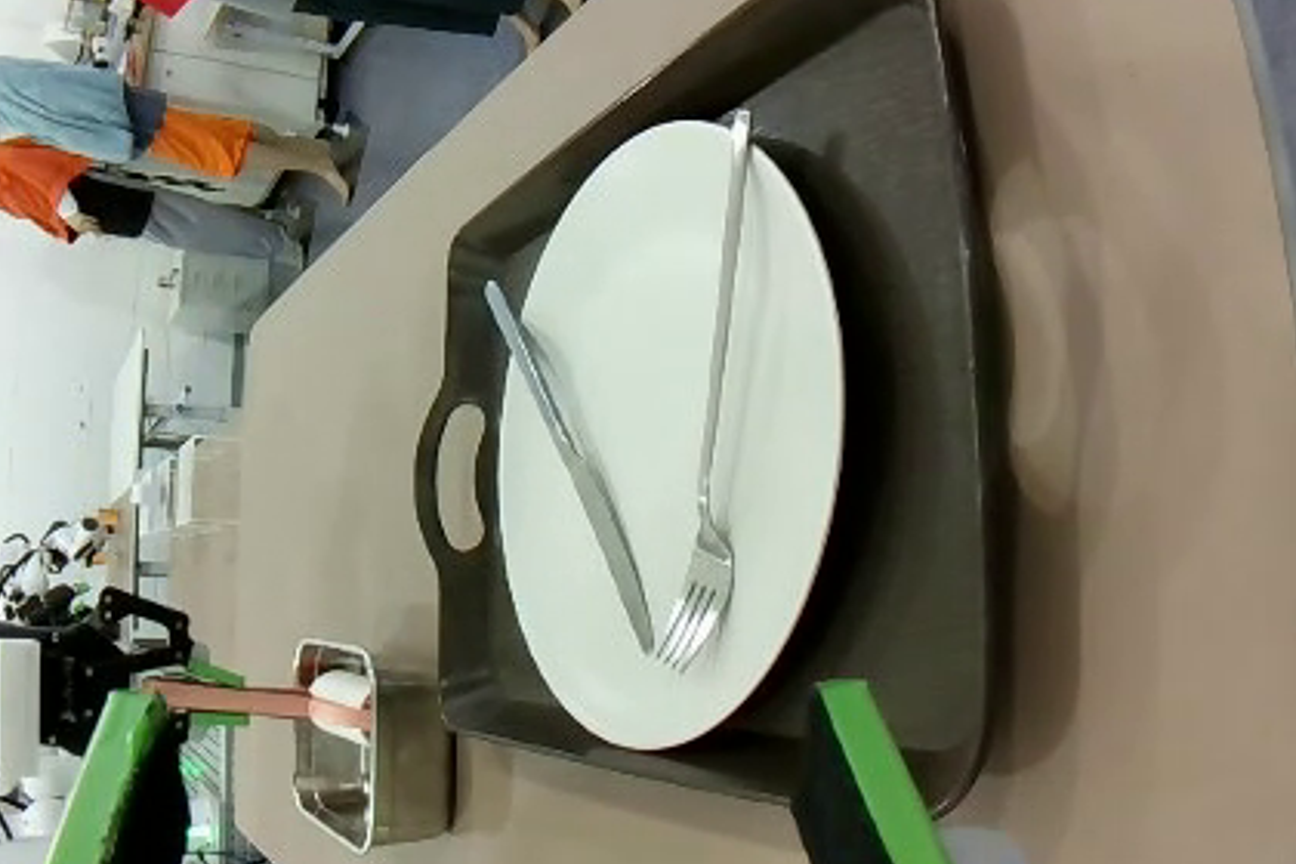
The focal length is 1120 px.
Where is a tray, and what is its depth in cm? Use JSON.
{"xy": [837, 57], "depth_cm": 40.0}
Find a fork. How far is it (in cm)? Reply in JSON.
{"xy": [708, 584], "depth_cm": 42.4}
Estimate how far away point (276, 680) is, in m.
1.08
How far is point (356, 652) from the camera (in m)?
0.69
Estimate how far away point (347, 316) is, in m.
0.96
